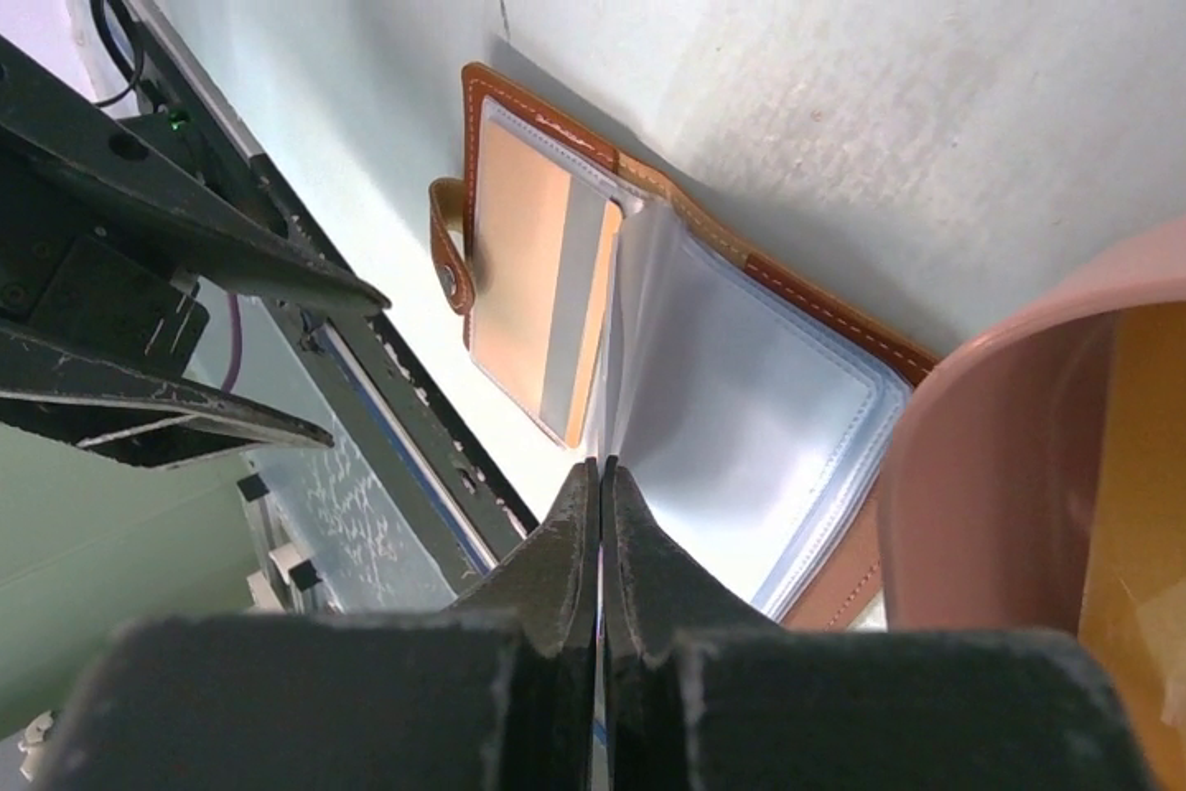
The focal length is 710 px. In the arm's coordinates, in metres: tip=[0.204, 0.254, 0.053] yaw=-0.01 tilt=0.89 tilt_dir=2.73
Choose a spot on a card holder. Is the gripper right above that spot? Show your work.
Card holder: pixel (740, 383)
Where the gripper would land: (713, 413)
Error right in the image ≈ 0.006 m
Error up in the image ≈ 0.011 m
Image right, in the arm's axes = (cos(yaw), sin(yaw)) = (cos(-0.01), sin(-0.01)) = (1.000, -0.010)
Image up, in the arm's axes = (-sin(yaw), cos(yaw)) = (0.010, 1.000)
Move = error right × image right + error up × image up = 0.006 × (1.000, -0.010) + 0.011 × (0.010, 1.000) = (0.006, 0.011) m
New position = tip + move = (0.204, 0.254) + (0.006, 0.011) = (0.210, 0.265) m
Distance to move = √(0.006² + 0.011²) = 0.013 m
Lined up (within 0.02 m)? 0.013 < 0.02, so yes
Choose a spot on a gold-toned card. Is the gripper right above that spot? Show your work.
Gold-toned card: pixel (547, 218)
Where the gripper would land: (713, 413)
Error right in the image ≈ -0.057 m
Error up in the image ≈ 0.033 m
Image right, in the arm's axes = (cos(yaw), sin(yaw)) = (cos(-0.01), sin(-0.01)) = (1.000, -0.010)
Image up, in the arm's axes = (-sin(yaw), cos(yaw)) = (0.010, 1.000)
Move = error right × image right + error up × image up = -0.057 × (1.000, -0.010) + 0.033 × (0.010, 1.000) = (-0.057, 0.034) m
New position = tip + move = (0.204, 0.254) + (-0.057, 0.034) = (0.147, 0.288) m
Distance to move = √((-0.057)² + 0.034²) = 0.066 m
Lined up (within 0.02 m)? 0.066 ≥ 0.02, so no
